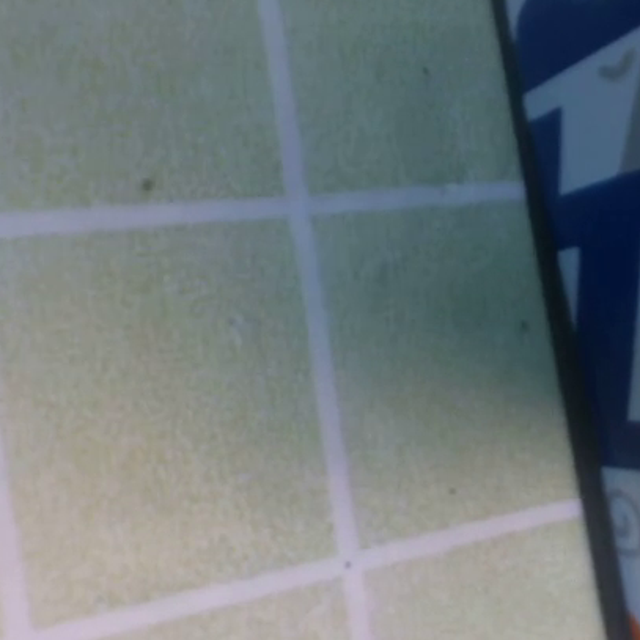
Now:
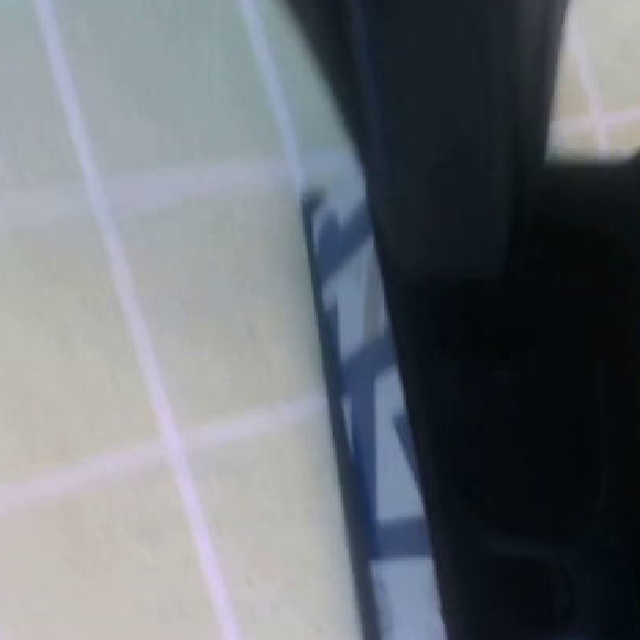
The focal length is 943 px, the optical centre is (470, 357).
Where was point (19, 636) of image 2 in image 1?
[56, 437]
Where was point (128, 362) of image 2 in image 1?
[251, 76]
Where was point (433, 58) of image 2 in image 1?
out of view
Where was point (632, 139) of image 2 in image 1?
out of view
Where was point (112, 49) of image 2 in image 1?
out of view
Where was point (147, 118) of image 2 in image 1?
out of view
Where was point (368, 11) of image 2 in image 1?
out of view
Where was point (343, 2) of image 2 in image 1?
out of view
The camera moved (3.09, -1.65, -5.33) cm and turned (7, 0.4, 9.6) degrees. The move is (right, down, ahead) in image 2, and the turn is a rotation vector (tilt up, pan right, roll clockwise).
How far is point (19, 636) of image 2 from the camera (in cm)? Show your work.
Same point in image 1: (56, 437)
Lens distortion: small
With the camera's turn undone = (56, 437) rotated by (-7, -0.4, -9.6) degrees = (68, 626)
Disparity in x = 68 - 19 = 49 px
Pixels from centre = 68 - 470 = -402 px
Depth = (focal length * move right - pixels from centre * move ahead) / disparity = (943 * 3.09 - (-402) * (-5.33)) / 49 = (2913.87 - 2142.66) / 49 = 771.21 / 49 = 15.7 cm
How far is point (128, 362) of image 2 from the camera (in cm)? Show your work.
Same point in image 1: (251, 76)
Lens distortion: small
With the camera's turn undone = (251, 76) rotated by (-7, -0.4, -9.6) degrees = (217, 236)
Disparity in y = 236 - 362 = -126 px
Pixels from centre = 236 - 357 = -121 px
Depth = (focal length * move down - pixels from centre * move ahead) / disparity = (943 * (-1.65) - (-121) * (-5.33)) / (-126) = (-1555.95 - 644.93) / (-126) = -2200.88 / (-126) = 17.5 cm
